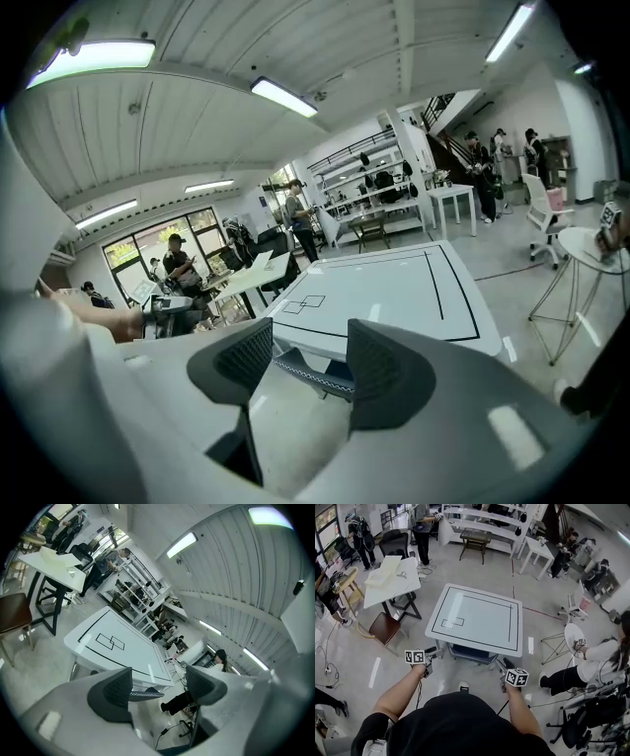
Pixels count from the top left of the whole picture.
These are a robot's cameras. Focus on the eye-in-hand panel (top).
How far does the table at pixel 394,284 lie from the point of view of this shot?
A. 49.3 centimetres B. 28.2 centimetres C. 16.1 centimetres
A.
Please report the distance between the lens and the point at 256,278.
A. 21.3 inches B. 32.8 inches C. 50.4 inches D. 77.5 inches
C.
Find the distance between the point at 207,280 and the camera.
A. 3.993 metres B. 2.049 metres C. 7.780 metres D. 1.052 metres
B.
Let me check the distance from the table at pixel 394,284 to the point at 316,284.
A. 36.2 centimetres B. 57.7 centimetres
A.
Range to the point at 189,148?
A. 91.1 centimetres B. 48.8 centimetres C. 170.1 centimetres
C.
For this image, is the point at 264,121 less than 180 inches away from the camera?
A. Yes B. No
A.
